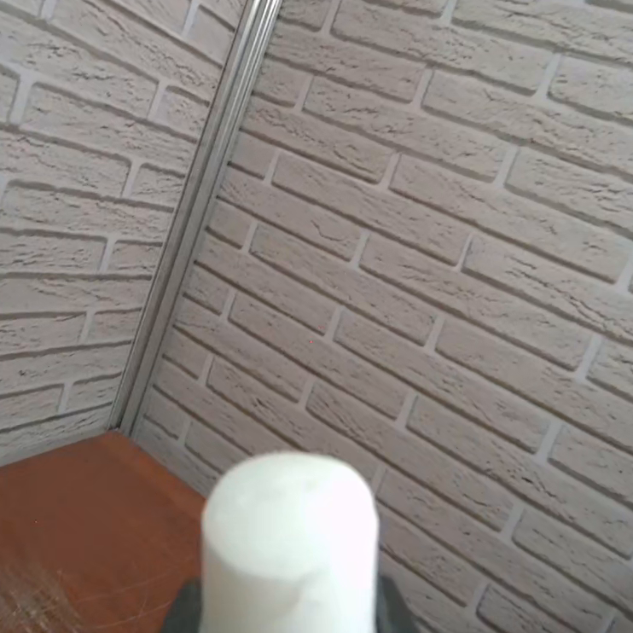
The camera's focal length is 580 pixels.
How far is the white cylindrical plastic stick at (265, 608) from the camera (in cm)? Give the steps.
Actual size ≈ 2.2 cm
Endpoints: (202, 608), (374, 610)
Apparent size = √((374 - 202)² + (610 - 608)²) = 172 px
Depth = focal length · actual size / apparent size = 580 · 2.2 / 172 = 7.4 cm
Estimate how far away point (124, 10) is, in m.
0.591
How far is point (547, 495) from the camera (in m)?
0.606
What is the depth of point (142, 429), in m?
0.855
